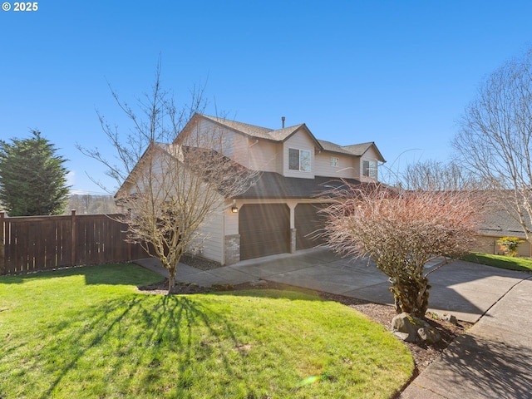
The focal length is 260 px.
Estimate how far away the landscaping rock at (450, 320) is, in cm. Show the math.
Endpoints: (441, 316), (458, 323)
Physical span: about 36.0 cm
Span in the image = sqrt((458 - 441)^2 + (323 - 316)^2) = 18 px
Distance = focal length * physical span / span in the image = 260 * 36.0 / 18 = 520.0 cm
